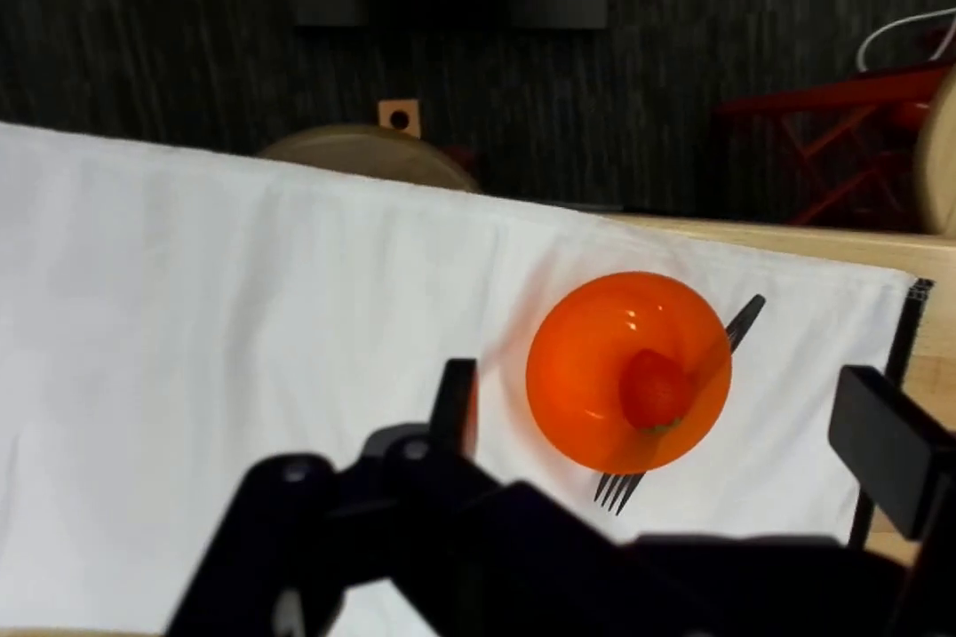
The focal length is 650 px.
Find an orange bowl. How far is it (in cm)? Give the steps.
Location: (593, 370)
Endpoints: (548, 441), (708, 303)
Span in pixels = sqrt((708 - 548)^2 + (441 - 303)^2) = 211 px
Physical span: about 12.3 cm
Distance = focal length * physical span / span in pixels = 650 * 12.3 / 211 = 37.9 cm
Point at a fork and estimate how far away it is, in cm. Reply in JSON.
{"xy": [746, 321], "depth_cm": 41.7}
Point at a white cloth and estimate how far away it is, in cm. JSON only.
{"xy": [326, 353], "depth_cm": 39.4}
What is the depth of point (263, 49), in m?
1.228
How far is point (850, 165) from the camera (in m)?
1.398
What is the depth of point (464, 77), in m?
1.306
